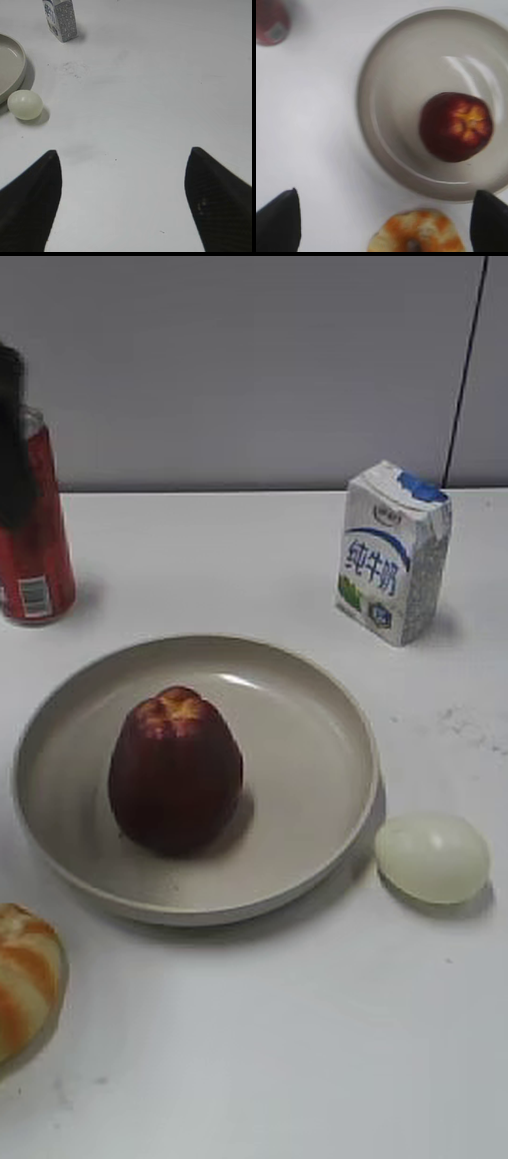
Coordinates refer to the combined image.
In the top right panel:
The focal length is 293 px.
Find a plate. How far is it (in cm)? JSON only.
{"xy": [385, 90], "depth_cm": 34.9}
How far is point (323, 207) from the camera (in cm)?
35.0
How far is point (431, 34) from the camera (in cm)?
35.3
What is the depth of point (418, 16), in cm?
33.3
